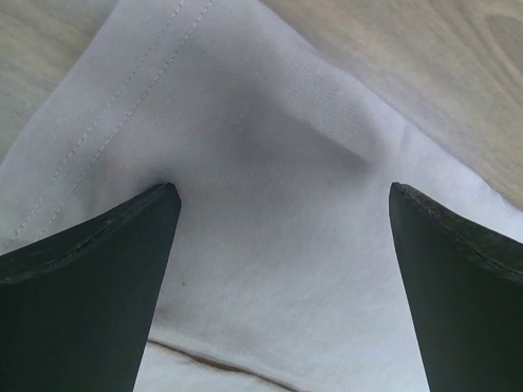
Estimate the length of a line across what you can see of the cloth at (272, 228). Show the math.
True size ≈ 13.2 cm
Edges: (179, 349), (375, 95)
Size in the image = √((375 − 179)² + (349 − 95)²) = 321 px
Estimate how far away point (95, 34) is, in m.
0.133
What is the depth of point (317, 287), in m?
0.180
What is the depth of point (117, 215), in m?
0.111
